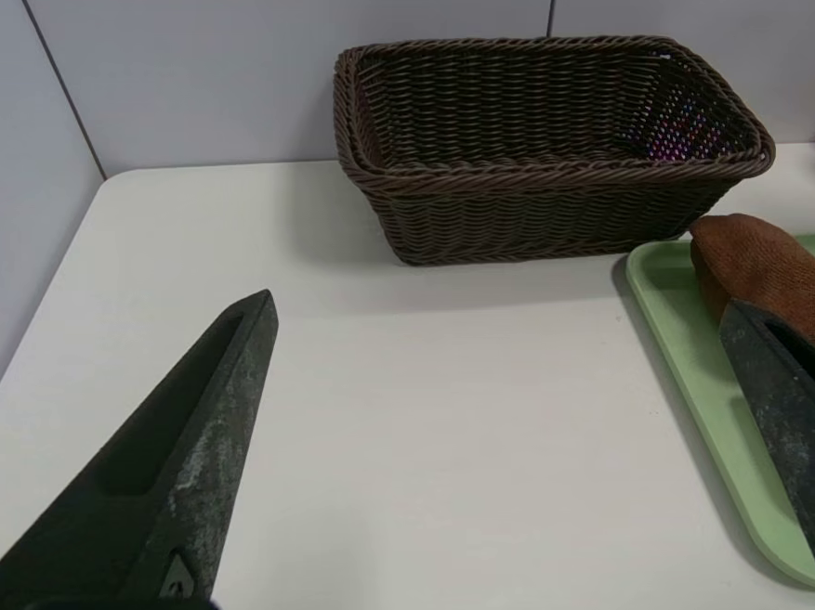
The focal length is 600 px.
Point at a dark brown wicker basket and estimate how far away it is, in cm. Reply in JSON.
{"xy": [545, 148], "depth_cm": 55.9}
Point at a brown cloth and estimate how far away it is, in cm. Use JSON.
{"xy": [755, 266], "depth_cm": 37.6}
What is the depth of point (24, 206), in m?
0.428
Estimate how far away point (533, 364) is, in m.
0.395
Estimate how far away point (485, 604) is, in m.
0.289
